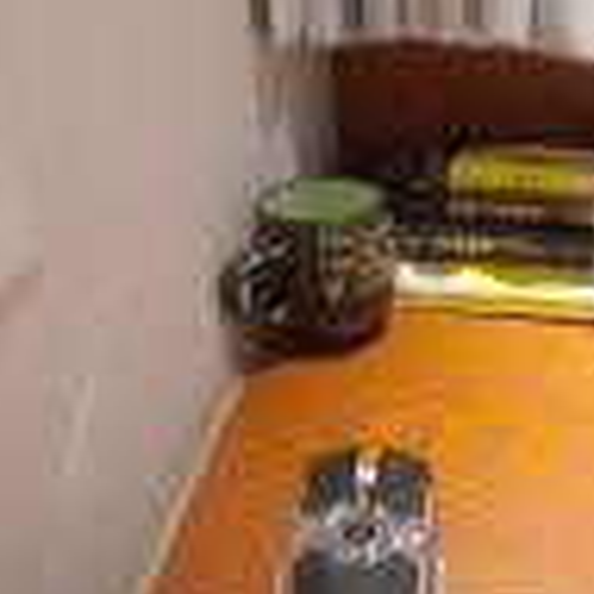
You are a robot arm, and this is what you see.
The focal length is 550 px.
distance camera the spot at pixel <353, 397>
around 33.1 centimetres
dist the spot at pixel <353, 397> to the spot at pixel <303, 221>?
around 11.1 centimetres
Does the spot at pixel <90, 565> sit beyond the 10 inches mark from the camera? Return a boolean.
false
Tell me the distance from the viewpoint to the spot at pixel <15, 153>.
around 16.0 centimetres
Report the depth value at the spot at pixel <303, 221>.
around 32.1 centimetres
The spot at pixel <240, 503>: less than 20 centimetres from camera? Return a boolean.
false
